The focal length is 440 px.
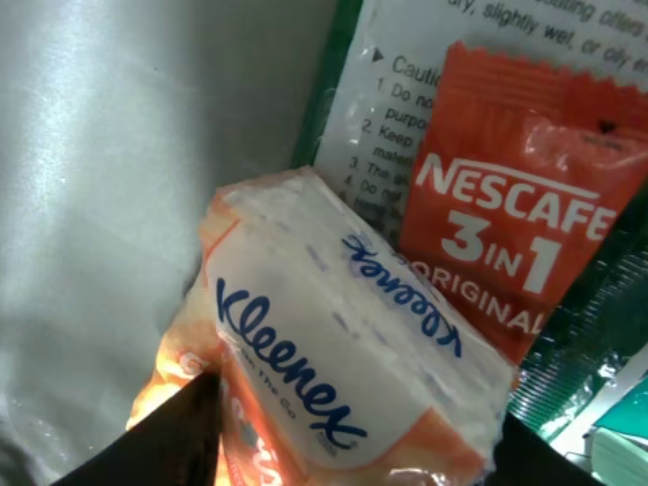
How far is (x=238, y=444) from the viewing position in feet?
0.236

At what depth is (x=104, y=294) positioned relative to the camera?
0.356ft

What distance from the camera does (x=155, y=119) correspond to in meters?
0.085

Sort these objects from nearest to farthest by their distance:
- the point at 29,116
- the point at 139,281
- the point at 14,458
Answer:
the point at 29,116 < the point at 139,281 < the point at 14,458

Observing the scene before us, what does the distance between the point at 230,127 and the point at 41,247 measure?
0.182 ft

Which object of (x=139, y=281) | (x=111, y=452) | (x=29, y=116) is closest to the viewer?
(x=111, y=452)

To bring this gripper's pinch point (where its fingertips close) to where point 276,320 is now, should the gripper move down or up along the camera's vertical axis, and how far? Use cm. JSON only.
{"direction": "up", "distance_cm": 2.2}

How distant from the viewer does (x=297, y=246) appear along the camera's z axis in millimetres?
68

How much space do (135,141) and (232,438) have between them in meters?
0.059

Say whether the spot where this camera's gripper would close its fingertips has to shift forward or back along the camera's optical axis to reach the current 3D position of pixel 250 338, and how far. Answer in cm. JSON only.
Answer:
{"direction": "back", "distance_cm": 3.0}

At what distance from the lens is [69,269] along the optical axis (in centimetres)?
10.5

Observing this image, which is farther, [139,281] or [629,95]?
[139,281]

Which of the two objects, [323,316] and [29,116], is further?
[29,116]

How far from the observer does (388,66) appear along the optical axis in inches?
2.77

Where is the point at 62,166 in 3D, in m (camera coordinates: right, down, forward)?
(-0.054, -0.016, 0.091)

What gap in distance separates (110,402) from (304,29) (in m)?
0.119

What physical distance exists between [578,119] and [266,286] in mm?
52

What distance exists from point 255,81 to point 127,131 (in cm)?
2.9

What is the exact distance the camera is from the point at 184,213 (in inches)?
3.72

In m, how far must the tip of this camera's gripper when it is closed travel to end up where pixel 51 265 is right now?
0.071

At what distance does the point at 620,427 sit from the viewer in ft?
0.290

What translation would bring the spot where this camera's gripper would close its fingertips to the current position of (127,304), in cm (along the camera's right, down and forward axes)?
(-4.9, -1.8, 1.5)

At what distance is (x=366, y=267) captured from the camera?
68 mm

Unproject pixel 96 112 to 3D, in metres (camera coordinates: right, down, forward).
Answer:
(-0.044, -0.025, 0.085)

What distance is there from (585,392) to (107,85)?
0.364 feet

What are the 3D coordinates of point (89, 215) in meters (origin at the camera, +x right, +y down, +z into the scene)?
(-0.052, -0.006, 0.097)

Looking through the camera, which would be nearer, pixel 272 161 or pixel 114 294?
pixel 272 161
